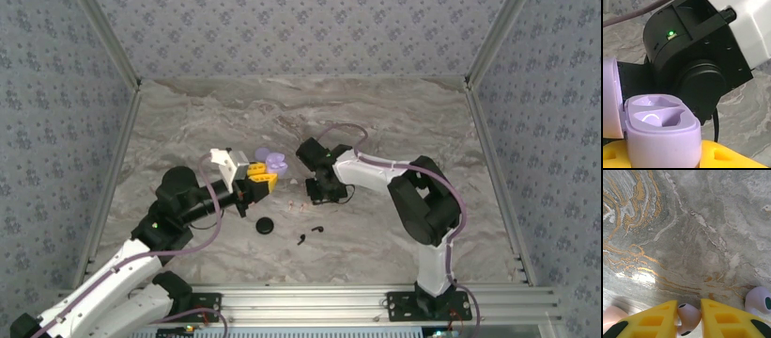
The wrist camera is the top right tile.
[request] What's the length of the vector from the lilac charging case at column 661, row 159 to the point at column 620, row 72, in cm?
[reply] 17.1 cm
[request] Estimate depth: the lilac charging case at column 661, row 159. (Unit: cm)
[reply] 7.3 cm
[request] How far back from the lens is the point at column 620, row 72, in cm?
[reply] 23.4 cm
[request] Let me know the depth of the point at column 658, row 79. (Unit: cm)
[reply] 20.2 cm
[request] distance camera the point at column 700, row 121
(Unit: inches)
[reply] 8.7 in
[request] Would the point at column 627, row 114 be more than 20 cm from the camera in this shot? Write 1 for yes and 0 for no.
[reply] 0
